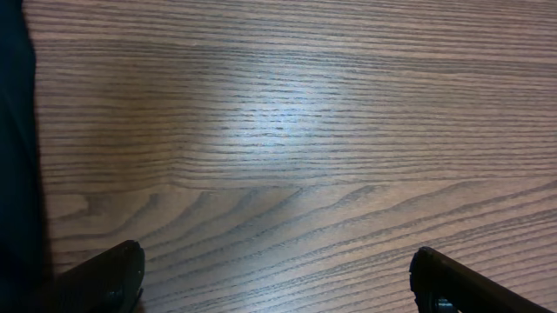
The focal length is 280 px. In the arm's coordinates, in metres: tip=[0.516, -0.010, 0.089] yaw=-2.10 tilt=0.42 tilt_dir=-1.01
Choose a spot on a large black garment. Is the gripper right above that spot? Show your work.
Large black garment: pixel (20, 199)
Where the gripper would land: (249, 197)
Error right in the image ≈ -0.124 m
Error up in the image ≈ 0.005 m
Image right, in the arm's axes = (cos(yaw), sin(yaw)) = (cos(-2.10), sin(-2.10)) = (-0.505, -0.863)
Image up, in the arm's axes = (-sin(yaw), cos(yaw)) = (0.863, -0.505)
Move = error right × image right + error up × image up = -0.124 × (-0.505, -0.863) + 0.005 × (0.863, -0.505) = (0.067, 0.104) m
Target = tip + move = (0.516, -0.010) + (0.067, 0.104) = (0.583, 0.094) m
Distance to move = √(0.067² + 0.104²) = 0.124 m
Lined up (within 0.02 m)? 0.124 ≥ 0.02, so no
